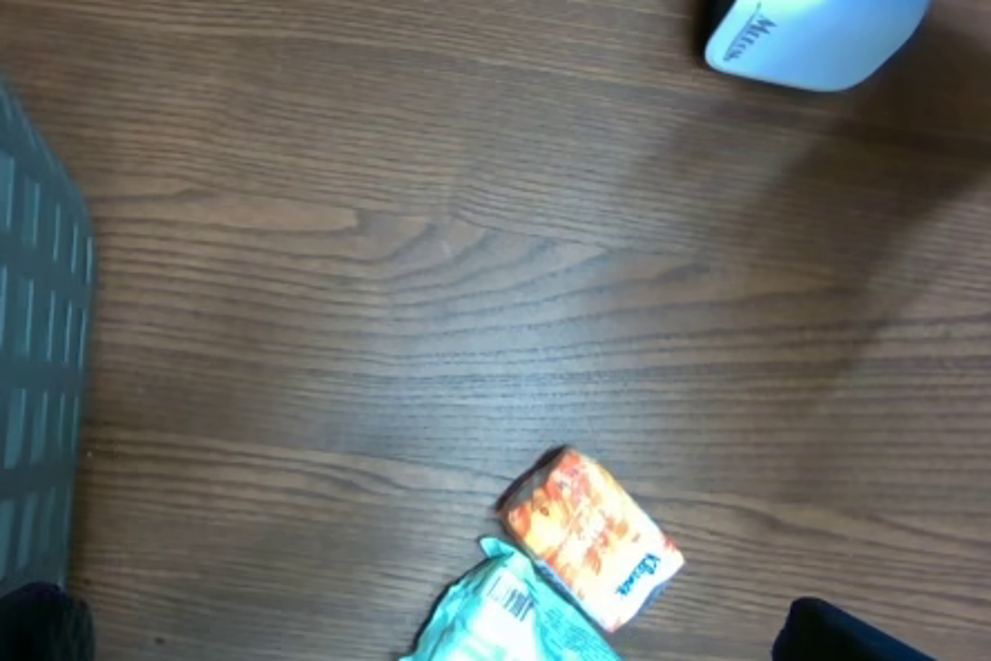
<question>What's the distance from my viewpoint to the small orange packet near (574, 519)? Use a full sentence.</question>
<answer>From the viewpoint of this photo, the small orange packet near (574, 519) is 338 millimetres away.</answer>
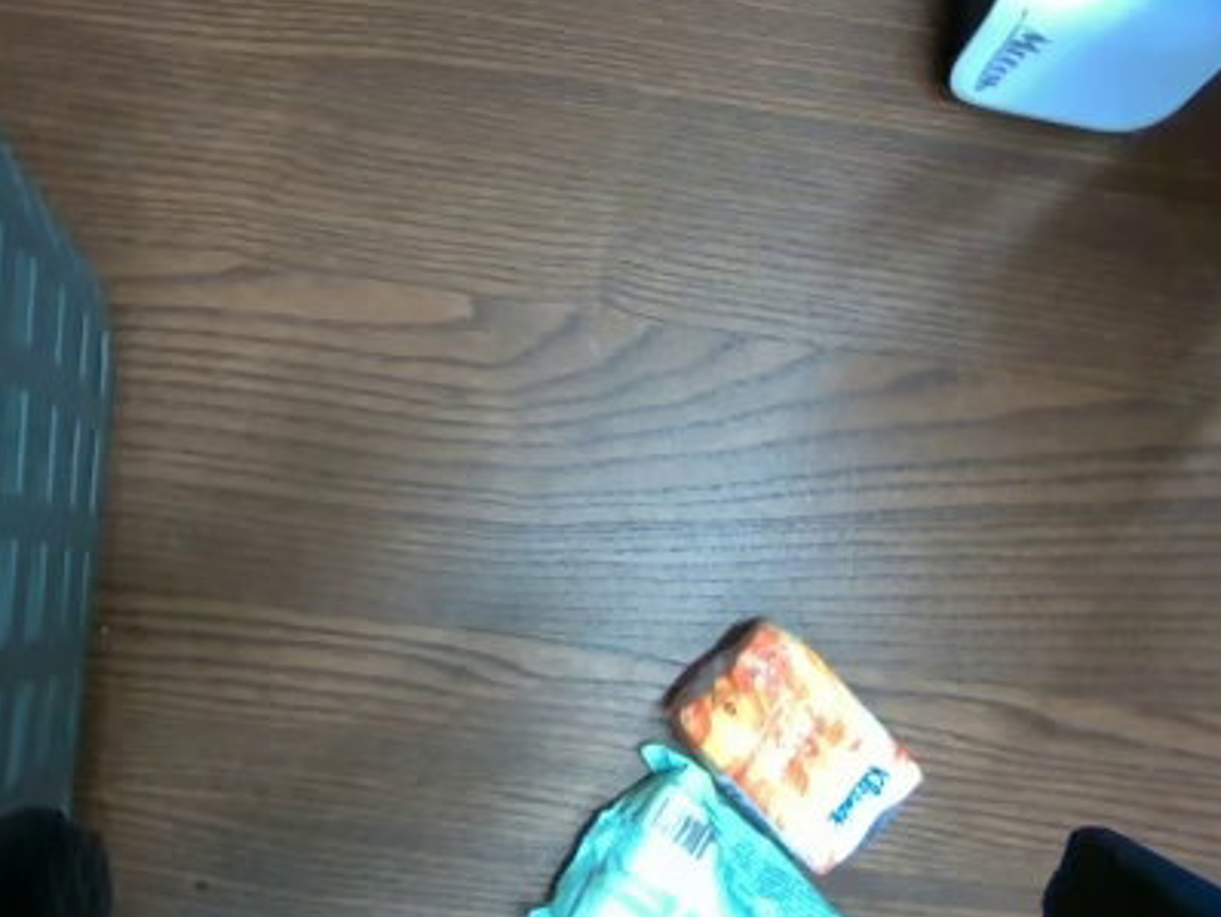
<question>What's the distance from my viewpoint to the small orange packet near (771, 719)? Use a full sentence.</question>
<answer>From the viewpoint of this photo, the small orange packet near (771, 719) is 338 millimetres away.</answer>
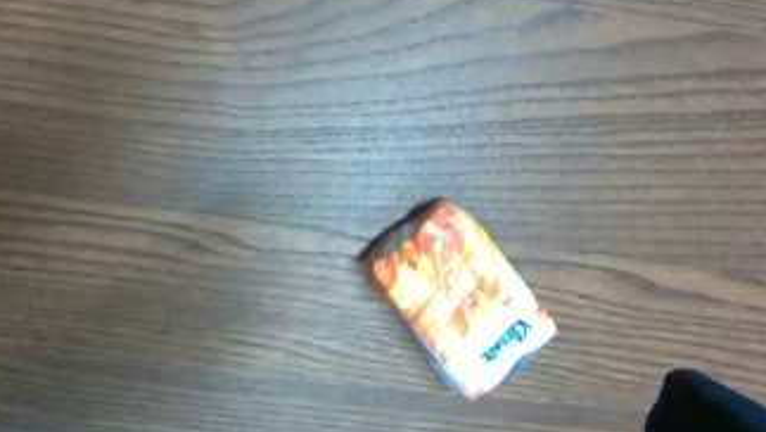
<question>What's the distance from my viewpoint to the small orange packet near (451, 283)? Use a full sentence.</question>
<answer>From the viewpoint of this photo, the small orange packet near (451, 283) is 337 millimetres away.</answer>
